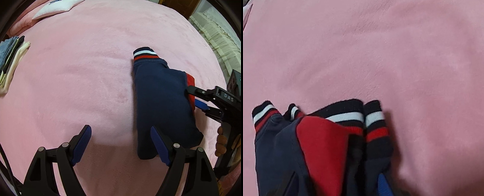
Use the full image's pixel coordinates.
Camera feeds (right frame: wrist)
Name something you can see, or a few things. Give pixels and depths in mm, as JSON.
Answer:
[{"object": "bunched garment", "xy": [320, 160], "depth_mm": 109}]

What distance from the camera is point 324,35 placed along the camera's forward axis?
227mm

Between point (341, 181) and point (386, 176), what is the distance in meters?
0.03

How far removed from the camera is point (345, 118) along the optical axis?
135 millimetres

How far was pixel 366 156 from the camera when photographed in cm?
11.9

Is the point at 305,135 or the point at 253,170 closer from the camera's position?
the point at 305,135

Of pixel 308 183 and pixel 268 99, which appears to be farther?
pixel 268 99

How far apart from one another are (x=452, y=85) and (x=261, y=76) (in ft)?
1.10

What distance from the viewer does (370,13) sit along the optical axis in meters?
0.19

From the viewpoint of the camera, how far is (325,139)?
0.373 feet

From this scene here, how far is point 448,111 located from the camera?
0.386ft

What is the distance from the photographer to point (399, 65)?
15.1 centimetres

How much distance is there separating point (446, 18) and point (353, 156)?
0.471 feet

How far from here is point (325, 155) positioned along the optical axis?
4.31 inches

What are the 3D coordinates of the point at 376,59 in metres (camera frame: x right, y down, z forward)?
(0.013, -0.037, 0.167)

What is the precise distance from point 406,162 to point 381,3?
0.559 ft

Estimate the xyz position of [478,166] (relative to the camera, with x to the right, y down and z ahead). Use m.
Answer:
(0.080, 0.040, 0.093)
